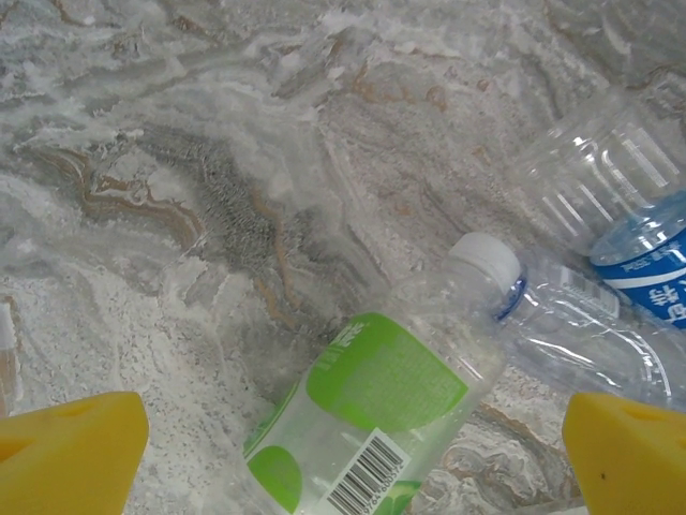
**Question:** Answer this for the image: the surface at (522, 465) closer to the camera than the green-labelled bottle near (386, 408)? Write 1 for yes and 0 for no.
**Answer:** 0

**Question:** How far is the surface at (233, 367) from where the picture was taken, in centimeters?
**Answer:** I'd estimate 19.1 cm.

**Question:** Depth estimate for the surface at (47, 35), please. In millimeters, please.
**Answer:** 200 mm from the camera.

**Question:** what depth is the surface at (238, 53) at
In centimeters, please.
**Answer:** About 22.2 cm.

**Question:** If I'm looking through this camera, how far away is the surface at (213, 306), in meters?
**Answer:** It's 0.194 m away.

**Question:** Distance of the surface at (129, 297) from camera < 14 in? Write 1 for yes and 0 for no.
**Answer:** 1

